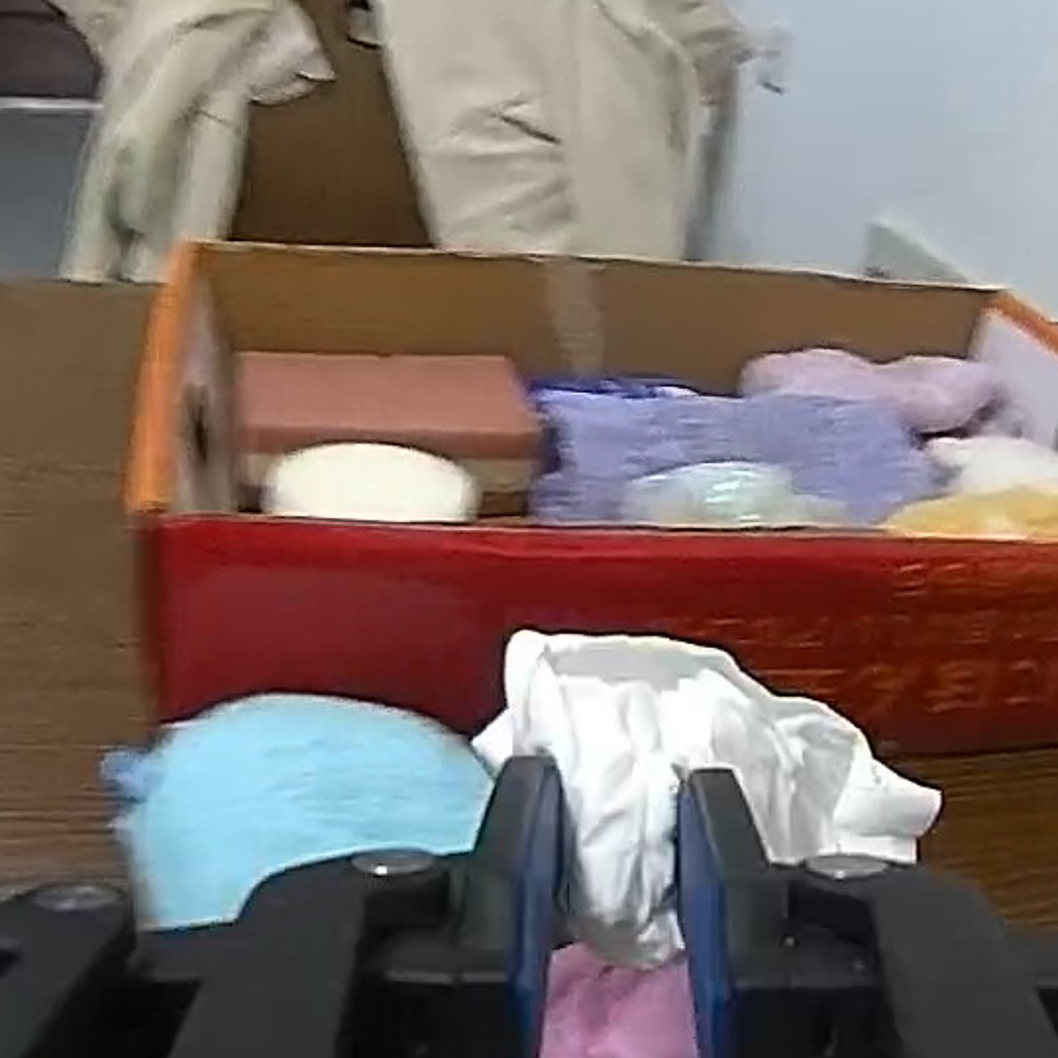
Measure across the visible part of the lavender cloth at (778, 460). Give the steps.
Real span: about 12.6 cm
Endpoints: (548, 459), (929, 462)
Span in the image = sqrt((929 - 548)^2 + (462 - 459)^2) = 381 px
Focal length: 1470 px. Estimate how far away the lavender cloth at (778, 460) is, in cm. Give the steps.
Distance = focal length * real span / span in the image = 1470 * 12.6 / 381 = 48.6 cm
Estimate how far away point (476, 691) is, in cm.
34.7
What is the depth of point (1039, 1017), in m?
0.079
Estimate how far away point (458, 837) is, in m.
0.291
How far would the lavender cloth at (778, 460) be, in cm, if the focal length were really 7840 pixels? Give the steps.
Distance = focal length * real span / span in the image = 7840 * 12.6 / 381 = 259.3 cm
